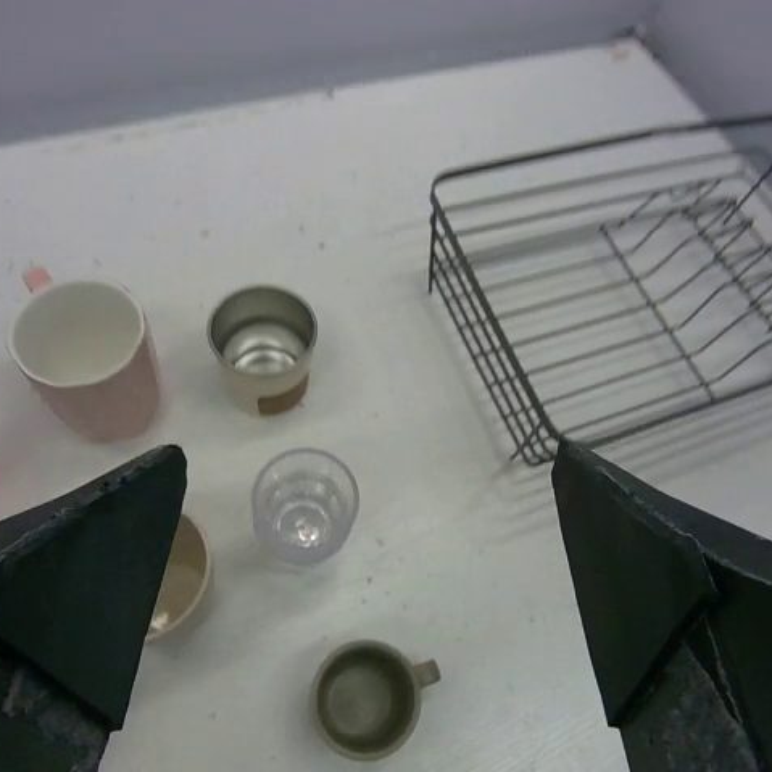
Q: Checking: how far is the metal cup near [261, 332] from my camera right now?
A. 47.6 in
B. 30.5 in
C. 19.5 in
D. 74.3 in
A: C.
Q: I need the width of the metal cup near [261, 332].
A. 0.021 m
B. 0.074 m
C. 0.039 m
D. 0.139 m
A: B.
